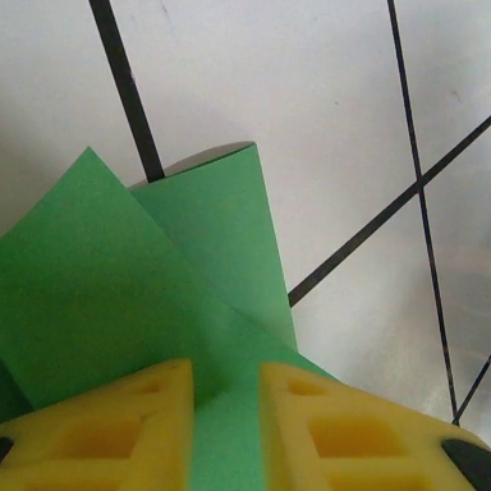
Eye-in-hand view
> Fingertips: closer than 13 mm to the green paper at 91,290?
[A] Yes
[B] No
[B]
